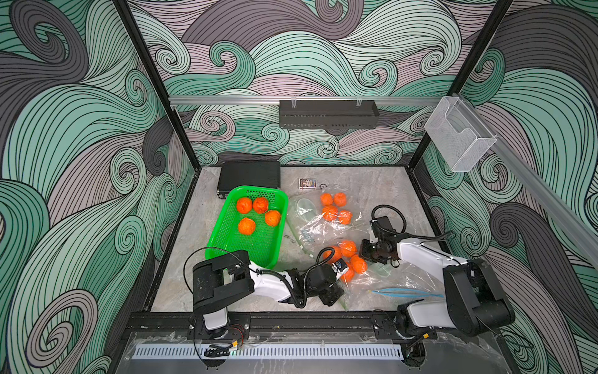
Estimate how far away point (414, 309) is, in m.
0.62
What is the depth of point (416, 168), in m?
1.25
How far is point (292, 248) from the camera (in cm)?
93.6
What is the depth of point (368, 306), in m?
0.80
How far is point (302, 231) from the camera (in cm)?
97.2
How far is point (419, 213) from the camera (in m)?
1.04
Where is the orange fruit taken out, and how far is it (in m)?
(244, 205), 0.987 m
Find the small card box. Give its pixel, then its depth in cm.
(304, 184), 113.5 cm
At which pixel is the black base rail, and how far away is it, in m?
(238, 324), 0.742 m
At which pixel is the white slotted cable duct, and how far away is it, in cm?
(245, 352), 70.9 cm
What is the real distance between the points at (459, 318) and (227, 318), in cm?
54.7
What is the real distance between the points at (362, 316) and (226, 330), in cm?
44.9
